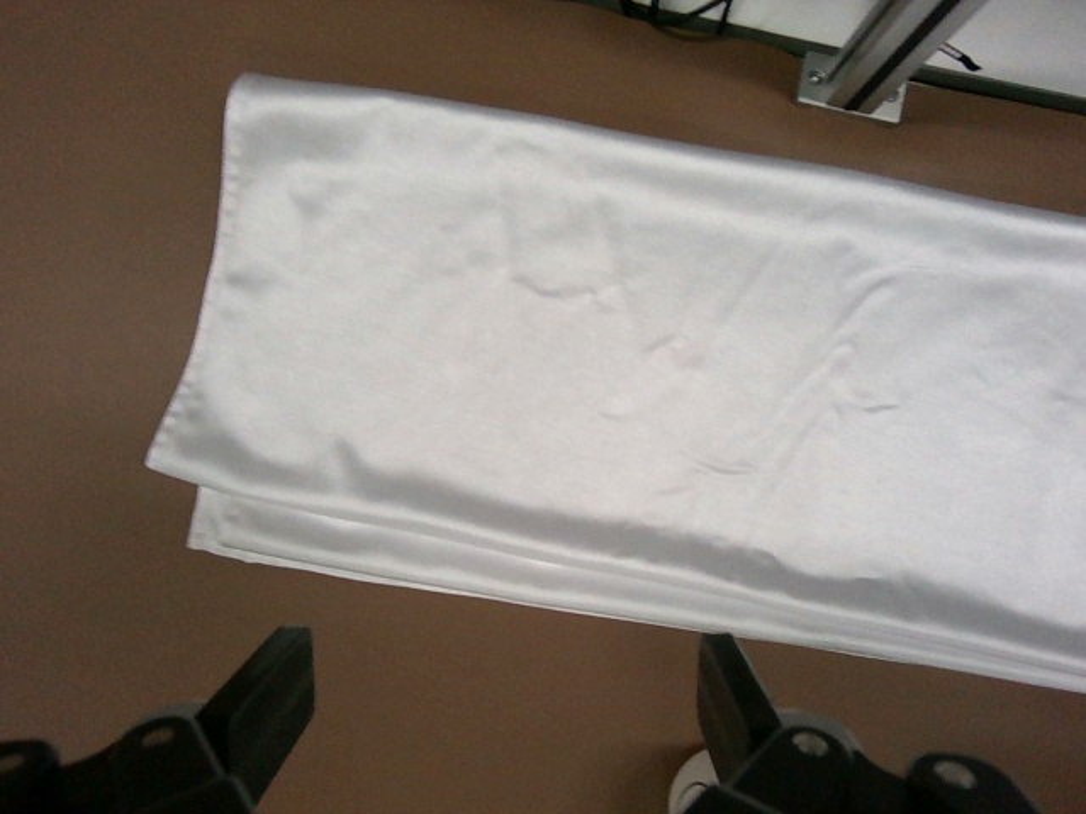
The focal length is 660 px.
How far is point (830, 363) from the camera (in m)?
0.490
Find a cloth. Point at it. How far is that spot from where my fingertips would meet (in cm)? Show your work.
Where the fingertips would meet: pixel (506, 662), depth ≈ 16.4 cm
Cloth: pixel (518, 356), depth ≈ 48.9 cm
Forward = object depth - fingertip depth = 48.9 - 16.4 = 32.5 cm
Right of the fingertips ≈ -1.2 cm
Down from the fingertips ≈ -10.5 cm
Total distance = √(forward² + right² + down²) = √(32.5² + (-1.2)² + (-10.5)²) = 34.2 cm
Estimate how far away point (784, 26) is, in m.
0.504
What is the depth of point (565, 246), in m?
0.493
